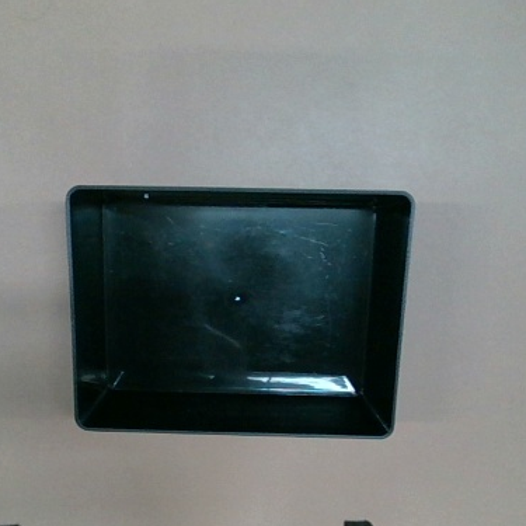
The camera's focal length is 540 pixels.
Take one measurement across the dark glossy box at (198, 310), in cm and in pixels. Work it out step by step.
Real size ≈ 32.4 cm
Opposite edges: (72, 307), (402, 315)
Apparent size = √((402 - 72)² + (315 - 307)²) = 330 px
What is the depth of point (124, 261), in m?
0.605
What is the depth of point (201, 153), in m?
0.580
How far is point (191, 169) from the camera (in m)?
0.584
